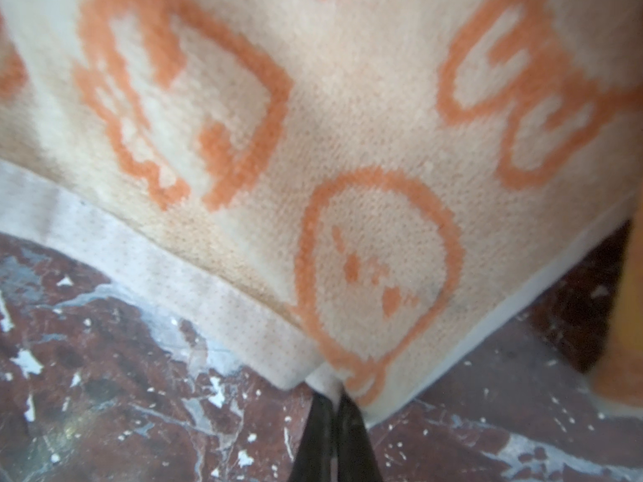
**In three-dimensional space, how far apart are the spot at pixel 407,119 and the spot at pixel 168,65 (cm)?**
5.1

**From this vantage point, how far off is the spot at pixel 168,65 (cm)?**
5.9

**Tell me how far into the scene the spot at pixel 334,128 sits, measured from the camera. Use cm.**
6.4

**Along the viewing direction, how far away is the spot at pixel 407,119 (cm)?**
6.3

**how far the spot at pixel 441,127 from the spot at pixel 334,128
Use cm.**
2.4

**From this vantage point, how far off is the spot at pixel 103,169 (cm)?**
7.1

